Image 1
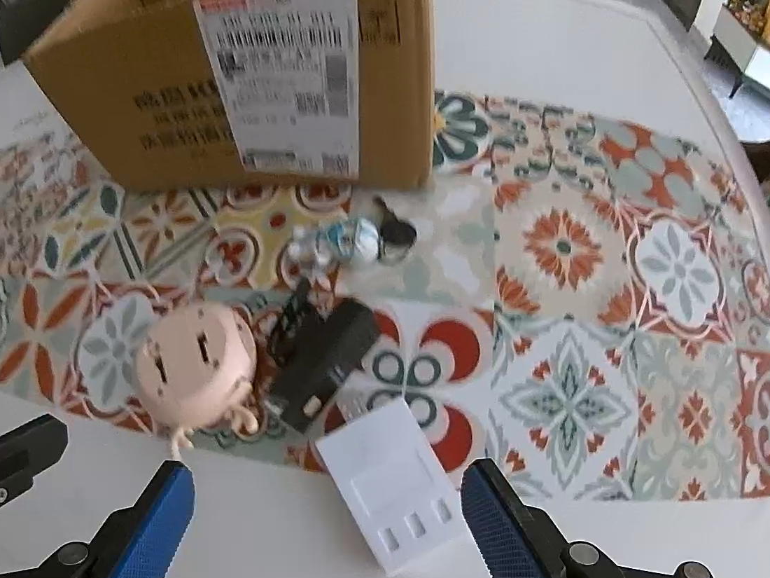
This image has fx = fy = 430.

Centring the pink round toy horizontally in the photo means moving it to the right.
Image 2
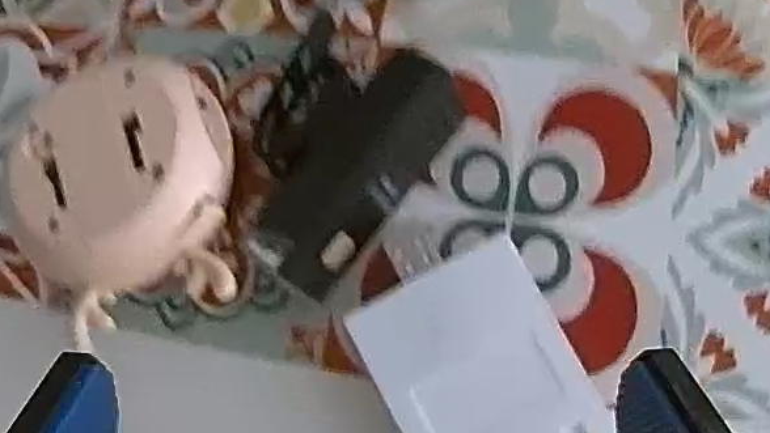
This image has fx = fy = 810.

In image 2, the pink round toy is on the left.
